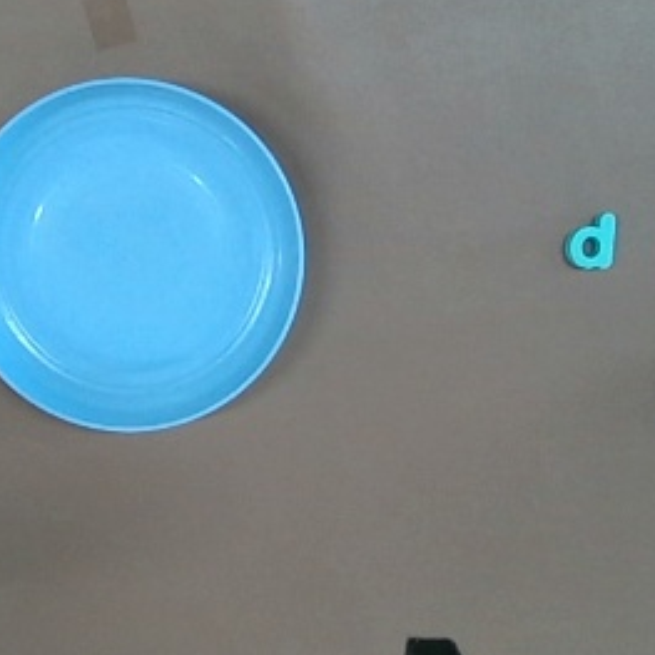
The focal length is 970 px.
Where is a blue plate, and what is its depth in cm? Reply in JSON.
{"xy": [130, 232], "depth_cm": 55.2}
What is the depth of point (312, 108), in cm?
54.5
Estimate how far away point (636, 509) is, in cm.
56.9
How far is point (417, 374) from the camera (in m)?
0.56
